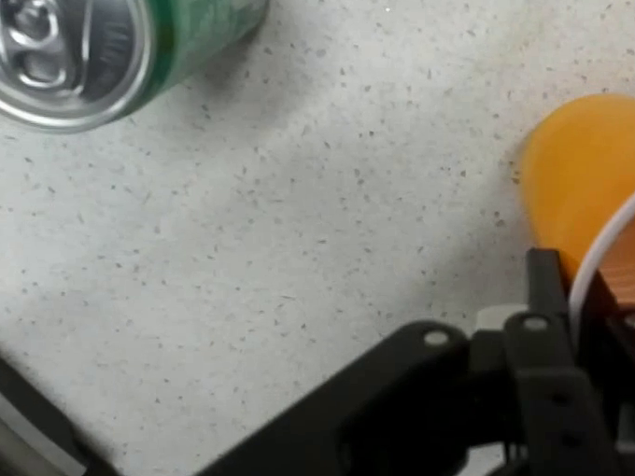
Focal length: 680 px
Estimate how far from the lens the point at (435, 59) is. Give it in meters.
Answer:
Somewhere near 0.244 m.
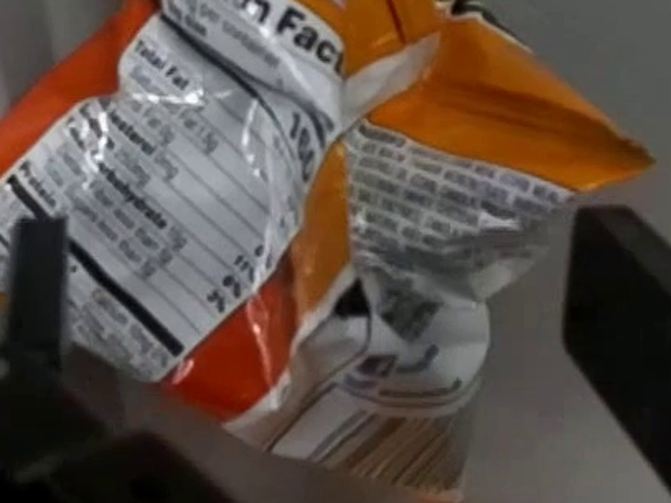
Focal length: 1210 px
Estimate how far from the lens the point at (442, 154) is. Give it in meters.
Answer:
Somewhere near 0.192 m.
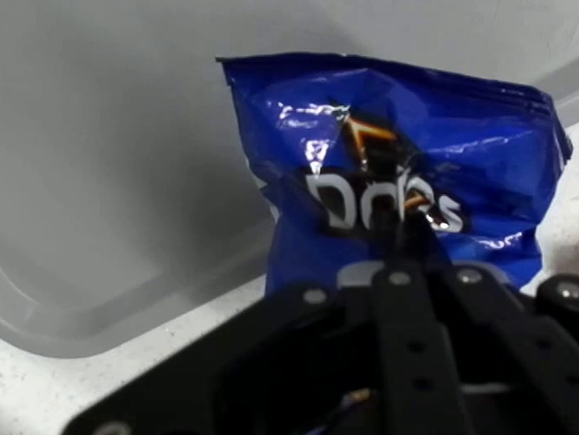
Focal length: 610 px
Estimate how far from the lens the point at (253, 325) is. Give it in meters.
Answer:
Somewhere near 0.112 m.
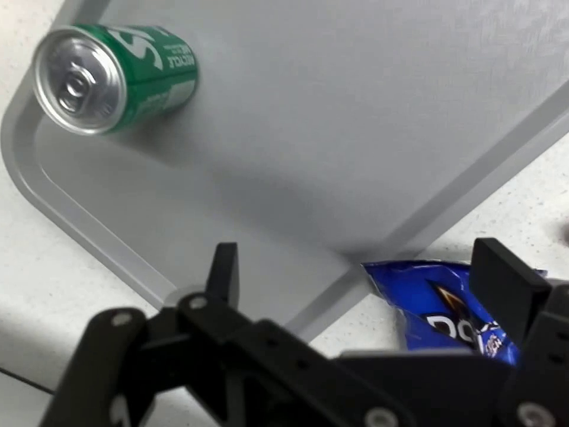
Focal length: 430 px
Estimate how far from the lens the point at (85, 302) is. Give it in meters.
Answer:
Somewhere near 0.409 m.
